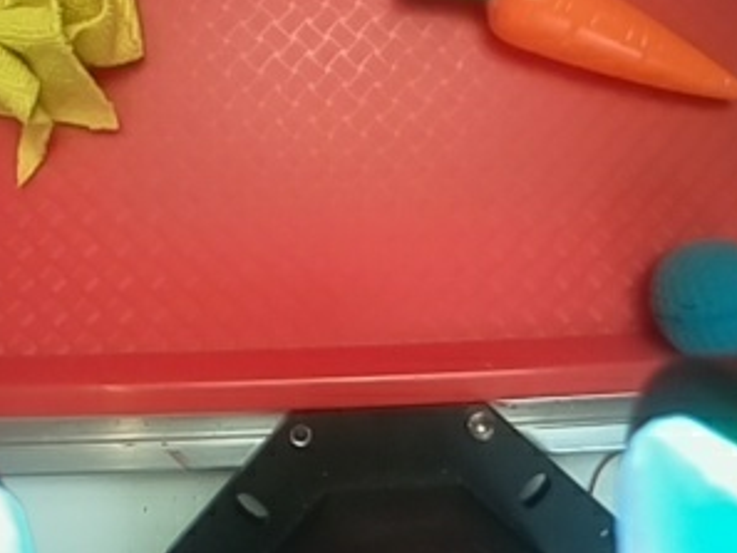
blue ball (x, y):
[720, 293]
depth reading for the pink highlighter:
pink highlighter not visible
